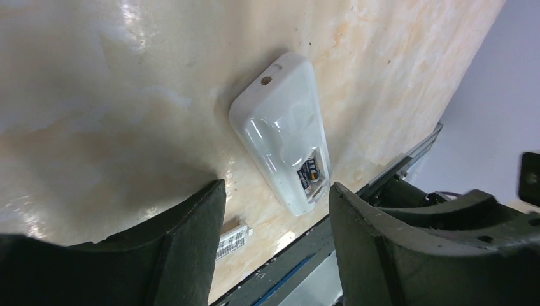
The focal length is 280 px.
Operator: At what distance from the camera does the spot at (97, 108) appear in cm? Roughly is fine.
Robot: ~9 cm.
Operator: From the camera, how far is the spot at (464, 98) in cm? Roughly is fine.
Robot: ~62 cm.
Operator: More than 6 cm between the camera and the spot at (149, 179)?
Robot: Yes.
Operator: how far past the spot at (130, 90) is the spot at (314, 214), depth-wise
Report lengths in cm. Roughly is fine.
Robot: ~21 cm.
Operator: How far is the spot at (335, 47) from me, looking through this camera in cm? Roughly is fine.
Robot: ~17 cm.
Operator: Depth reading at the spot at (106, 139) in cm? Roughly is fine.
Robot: ~9 cm.
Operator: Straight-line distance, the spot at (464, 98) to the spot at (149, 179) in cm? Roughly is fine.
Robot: ~71 cm.
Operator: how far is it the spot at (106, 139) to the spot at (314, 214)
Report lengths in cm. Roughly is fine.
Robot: ~24 cm.
